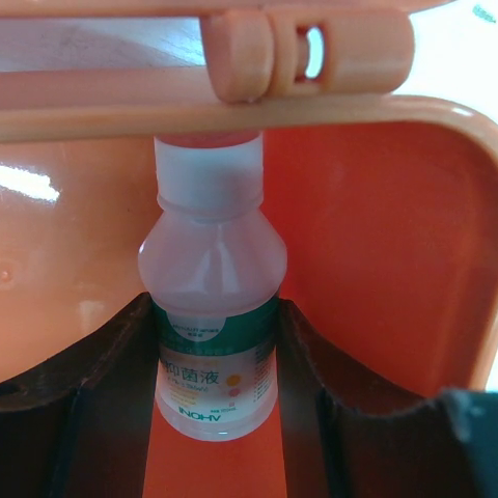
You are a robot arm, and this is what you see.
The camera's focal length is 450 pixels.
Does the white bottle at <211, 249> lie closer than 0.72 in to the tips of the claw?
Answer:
no
